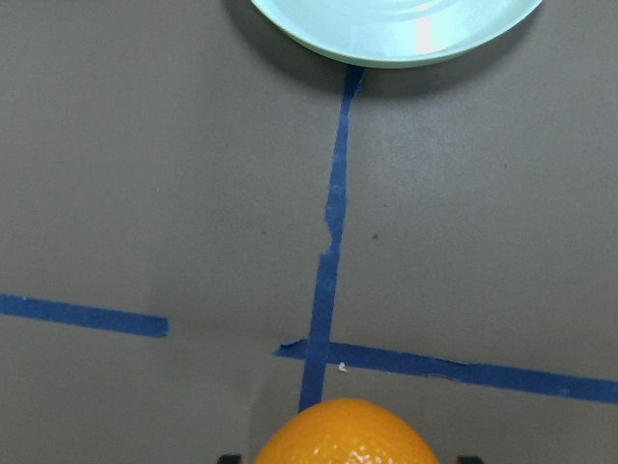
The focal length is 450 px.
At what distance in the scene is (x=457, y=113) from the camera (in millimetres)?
227

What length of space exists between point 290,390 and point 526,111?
0.179 metres

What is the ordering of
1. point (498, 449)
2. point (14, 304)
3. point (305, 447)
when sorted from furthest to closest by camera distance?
point (14, 304)
point (498, 449)
point (305, 447)

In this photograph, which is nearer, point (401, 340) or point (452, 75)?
point (401, 340)

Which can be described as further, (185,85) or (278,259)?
(185,85)

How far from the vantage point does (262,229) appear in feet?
0.720

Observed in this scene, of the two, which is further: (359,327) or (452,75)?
(452,75)

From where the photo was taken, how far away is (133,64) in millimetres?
241

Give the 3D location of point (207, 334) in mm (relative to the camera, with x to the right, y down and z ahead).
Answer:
(-49, 49, 210)

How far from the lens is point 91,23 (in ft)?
0.811

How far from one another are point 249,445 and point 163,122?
0.164m

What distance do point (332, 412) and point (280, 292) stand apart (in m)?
0.064

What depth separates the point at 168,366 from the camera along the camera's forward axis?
20.8 cm

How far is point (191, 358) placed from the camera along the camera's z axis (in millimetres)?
209

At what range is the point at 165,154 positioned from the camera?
0.230 m

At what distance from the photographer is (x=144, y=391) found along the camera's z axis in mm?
207

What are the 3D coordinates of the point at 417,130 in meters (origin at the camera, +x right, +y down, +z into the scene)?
(0.054, -0.050, 0.226)

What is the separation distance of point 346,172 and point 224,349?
0.340ft

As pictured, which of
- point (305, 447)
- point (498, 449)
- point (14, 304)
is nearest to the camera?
point (305, 447)

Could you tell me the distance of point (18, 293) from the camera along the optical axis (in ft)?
0.717

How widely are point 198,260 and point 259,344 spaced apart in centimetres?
5.0

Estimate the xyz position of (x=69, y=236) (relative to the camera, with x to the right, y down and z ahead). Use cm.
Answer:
(-12.1, 0.3, 22.3)

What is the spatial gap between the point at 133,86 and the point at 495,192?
7.67 inches
